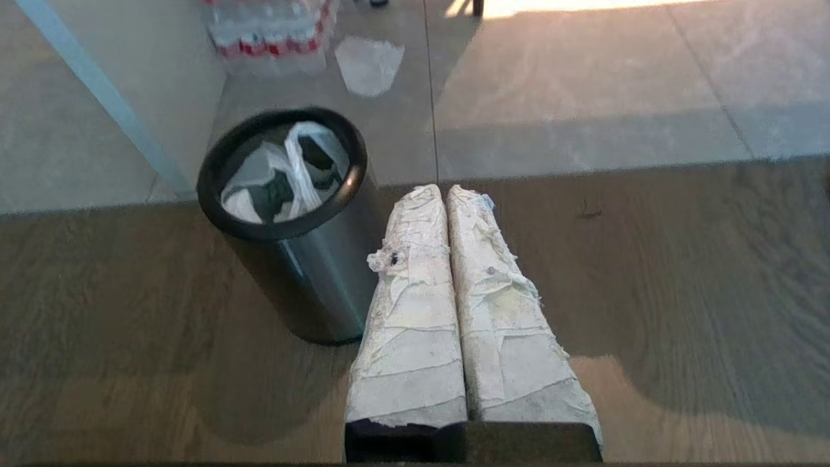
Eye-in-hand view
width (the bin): 7.1 inches
